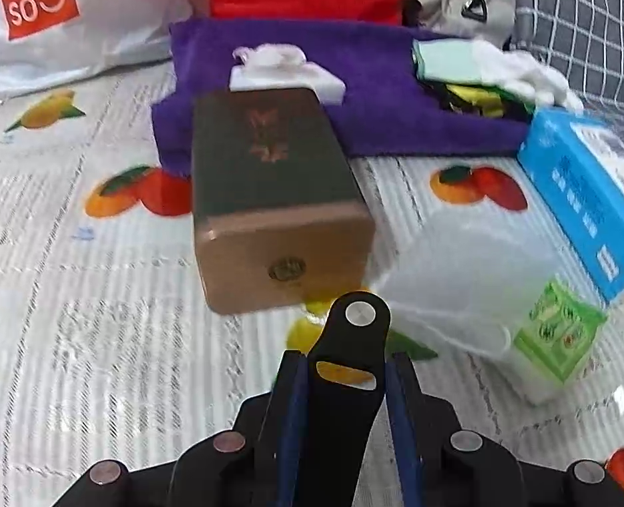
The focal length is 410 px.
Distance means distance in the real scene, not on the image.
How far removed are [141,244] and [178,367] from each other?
0.084 metres

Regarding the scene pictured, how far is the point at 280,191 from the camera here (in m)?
0.180

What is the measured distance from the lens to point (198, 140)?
20.3cm

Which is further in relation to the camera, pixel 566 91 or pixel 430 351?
pixel 566 91

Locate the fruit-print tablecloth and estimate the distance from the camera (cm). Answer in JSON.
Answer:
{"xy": [17, 263], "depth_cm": 21.5}

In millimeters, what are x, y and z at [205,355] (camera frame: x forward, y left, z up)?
(192, 52, -49)

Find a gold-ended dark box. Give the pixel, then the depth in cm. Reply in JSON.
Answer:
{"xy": [271, 196], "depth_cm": 17.7}

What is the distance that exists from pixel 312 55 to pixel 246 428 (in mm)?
397

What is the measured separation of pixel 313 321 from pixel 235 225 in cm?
7.2

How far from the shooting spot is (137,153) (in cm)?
28.5

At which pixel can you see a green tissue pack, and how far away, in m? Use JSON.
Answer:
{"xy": [555, 337], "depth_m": 0.181}

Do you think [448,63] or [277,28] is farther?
[277,28]

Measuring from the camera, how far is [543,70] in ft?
0.913

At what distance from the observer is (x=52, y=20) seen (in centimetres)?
27.5

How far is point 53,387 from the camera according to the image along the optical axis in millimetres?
170

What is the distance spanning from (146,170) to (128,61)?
0.571 feet

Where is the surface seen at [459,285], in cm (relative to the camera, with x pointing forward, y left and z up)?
(22.9, -8.6, -1.9)

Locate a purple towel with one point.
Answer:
(371, 97)

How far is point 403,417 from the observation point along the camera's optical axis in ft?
0.287

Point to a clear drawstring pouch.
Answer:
[458,283]

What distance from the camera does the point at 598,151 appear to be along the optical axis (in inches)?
9.77

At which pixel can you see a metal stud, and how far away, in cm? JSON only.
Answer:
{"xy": [361, 313], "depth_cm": 12.7}

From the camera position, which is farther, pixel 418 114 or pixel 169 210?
pixel 418 114
